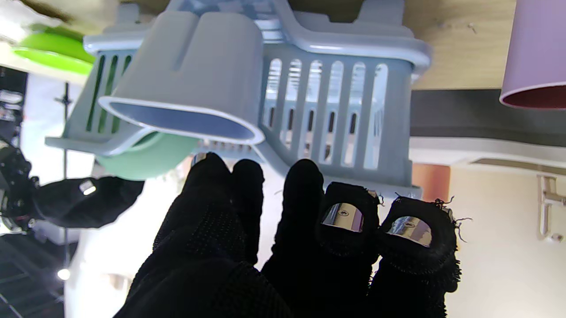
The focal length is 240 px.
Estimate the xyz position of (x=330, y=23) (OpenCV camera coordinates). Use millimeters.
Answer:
(54, -136, 234)

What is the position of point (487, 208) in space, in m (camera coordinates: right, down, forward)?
(0.387, 0.081, 0.437)

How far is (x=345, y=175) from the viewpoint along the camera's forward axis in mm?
222

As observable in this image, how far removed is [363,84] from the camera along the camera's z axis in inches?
8.92

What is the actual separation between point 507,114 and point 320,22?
42.7 centimetres

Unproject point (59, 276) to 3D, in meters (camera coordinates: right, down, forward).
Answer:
(-3.128, 1.637, 3.465)

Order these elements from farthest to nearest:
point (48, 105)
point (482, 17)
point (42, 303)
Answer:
point (42, 303), point (48, 105), point (482, 17)

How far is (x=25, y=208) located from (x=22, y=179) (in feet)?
0.125

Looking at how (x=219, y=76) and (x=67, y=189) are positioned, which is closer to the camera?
(x=219, y=76)

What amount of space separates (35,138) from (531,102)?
3.222 m

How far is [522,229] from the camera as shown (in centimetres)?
40.6

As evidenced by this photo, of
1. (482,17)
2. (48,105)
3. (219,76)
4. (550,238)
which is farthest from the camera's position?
(48,105)

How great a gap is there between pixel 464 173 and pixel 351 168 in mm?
380

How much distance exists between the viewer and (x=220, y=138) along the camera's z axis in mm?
239

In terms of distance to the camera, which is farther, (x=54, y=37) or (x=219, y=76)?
(x=54, y=37)

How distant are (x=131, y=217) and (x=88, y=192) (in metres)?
0.777

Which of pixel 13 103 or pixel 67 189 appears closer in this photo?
pixel 67 189

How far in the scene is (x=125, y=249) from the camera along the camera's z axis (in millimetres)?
986

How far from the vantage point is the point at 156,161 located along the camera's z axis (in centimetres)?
28.4

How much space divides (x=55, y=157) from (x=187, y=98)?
301.7 centimetres

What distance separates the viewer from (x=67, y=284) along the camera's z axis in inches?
43.36

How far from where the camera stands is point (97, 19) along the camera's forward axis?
0.368 m

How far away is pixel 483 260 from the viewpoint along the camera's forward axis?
1.426ft
